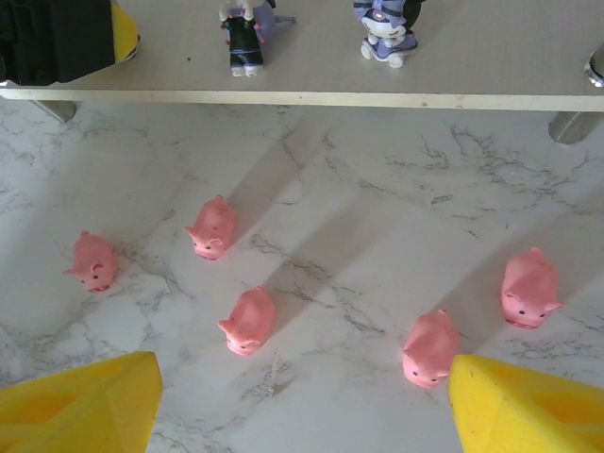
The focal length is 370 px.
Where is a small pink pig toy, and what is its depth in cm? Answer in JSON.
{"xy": [246, 329], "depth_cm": 25.4}
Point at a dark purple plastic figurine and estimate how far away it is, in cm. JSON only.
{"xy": [250, 21], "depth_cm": 24.0}
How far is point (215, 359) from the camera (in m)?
0.278
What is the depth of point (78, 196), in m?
0.352
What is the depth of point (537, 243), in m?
0.253
